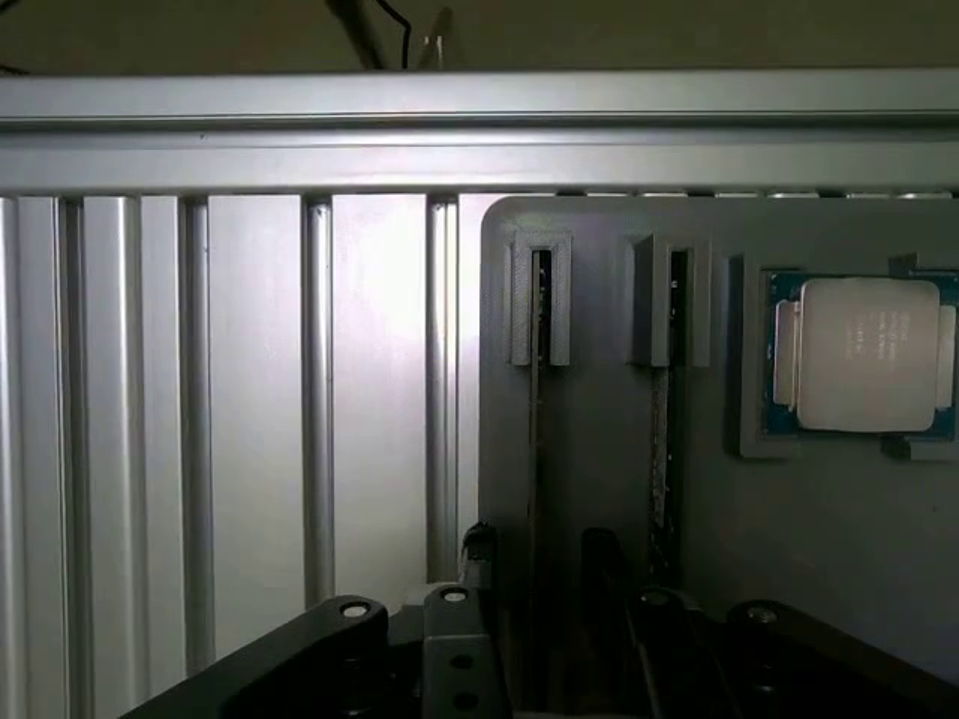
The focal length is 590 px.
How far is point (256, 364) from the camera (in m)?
0.186
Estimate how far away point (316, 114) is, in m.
0.182
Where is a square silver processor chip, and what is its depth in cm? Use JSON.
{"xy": [860, 355], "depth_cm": 15.8}
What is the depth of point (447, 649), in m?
0.087
